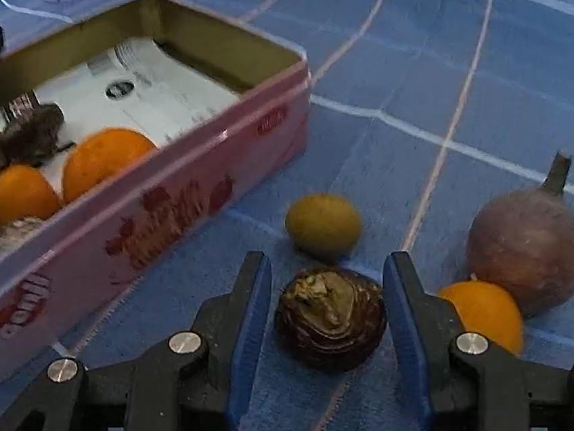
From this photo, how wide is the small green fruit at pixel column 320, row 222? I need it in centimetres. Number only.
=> 2.8
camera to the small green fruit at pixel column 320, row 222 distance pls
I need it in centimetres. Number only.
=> 15.1
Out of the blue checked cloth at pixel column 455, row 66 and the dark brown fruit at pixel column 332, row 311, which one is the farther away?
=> blue checked cloth
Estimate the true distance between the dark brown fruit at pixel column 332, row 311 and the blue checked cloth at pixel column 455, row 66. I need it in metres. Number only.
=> 0.213
